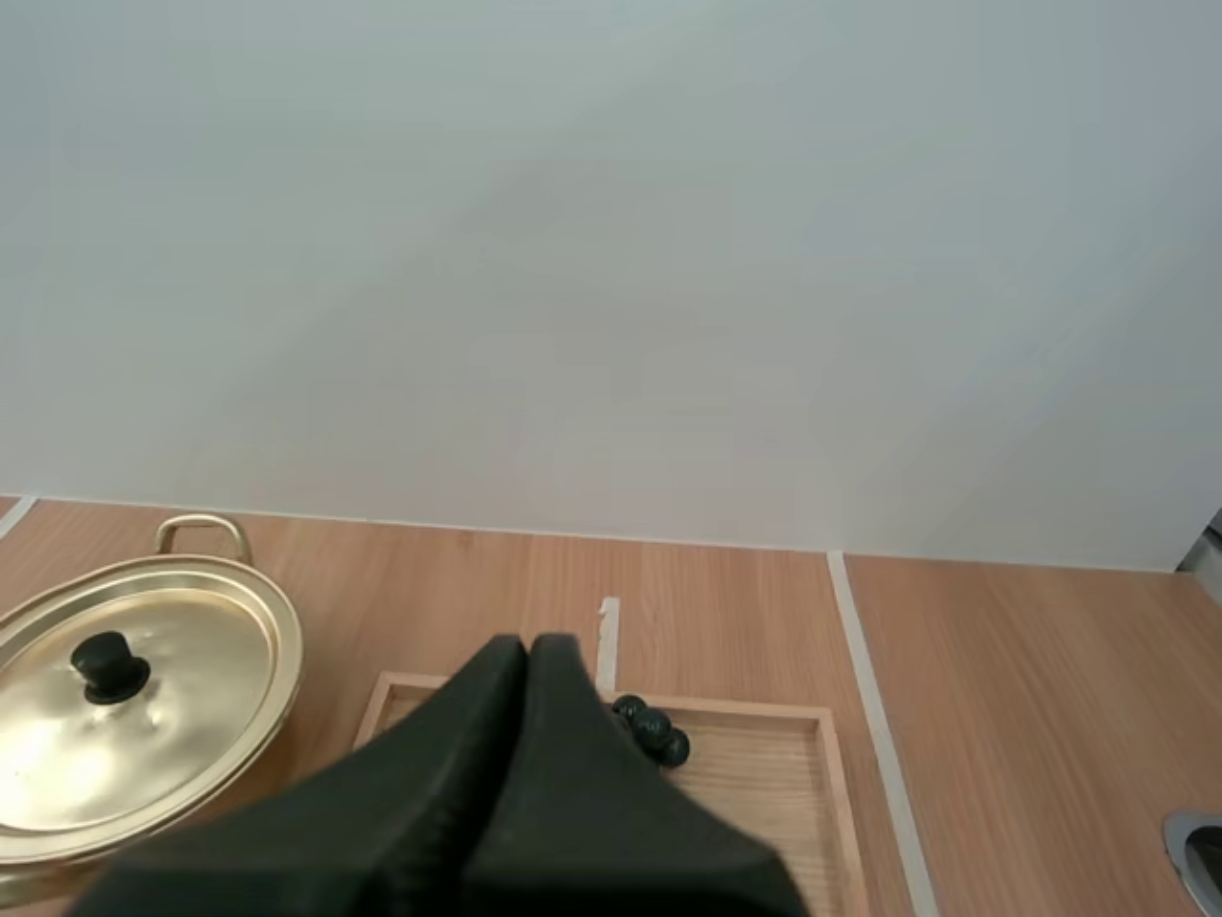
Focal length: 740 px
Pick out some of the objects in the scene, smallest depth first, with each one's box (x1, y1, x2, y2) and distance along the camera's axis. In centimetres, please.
- gold pot with lid: [0, 514, 304, 907]; 34.9 cm
- dark green grape bunch: [611, 695, 691, 768]; 37.3 cm
- wooden tray: [357, 672, 869, 917]; 40.6 cm

